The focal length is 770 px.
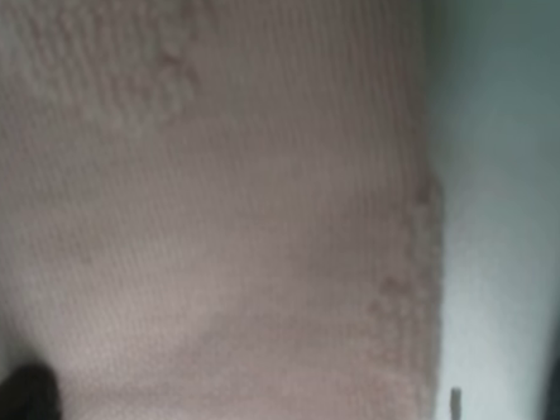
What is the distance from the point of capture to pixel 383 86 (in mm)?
98

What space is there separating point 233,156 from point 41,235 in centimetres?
3.0

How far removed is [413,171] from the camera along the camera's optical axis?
0.103 meters

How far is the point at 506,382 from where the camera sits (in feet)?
0.390

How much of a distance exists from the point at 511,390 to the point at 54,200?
73mm

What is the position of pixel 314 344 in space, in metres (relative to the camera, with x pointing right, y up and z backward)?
(0.005, -0.020, -0.116)

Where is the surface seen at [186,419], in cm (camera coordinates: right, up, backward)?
(-1.5, -3.3, -12.2)

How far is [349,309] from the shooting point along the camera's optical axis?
11.3 cm

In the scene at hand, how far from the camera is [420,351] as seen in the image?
4.54 inches

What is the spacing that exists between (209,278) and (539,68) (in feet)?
0.173

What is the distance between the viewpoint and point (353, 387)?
119 mm

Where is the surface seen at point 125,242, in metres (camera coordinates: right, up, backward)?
(-0.022, -0.005, -0.108)

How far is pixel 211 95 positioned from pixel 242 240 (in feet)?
0.071

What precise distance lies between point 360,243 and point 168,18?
0.132ft

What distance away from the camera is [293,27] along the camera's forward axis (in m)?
0.095

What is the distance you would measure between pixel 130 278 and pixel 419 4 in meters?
0.055

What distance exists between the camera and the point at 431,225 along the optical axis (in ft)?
0.350

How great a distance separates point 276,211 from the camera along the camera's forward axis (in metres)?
0.106
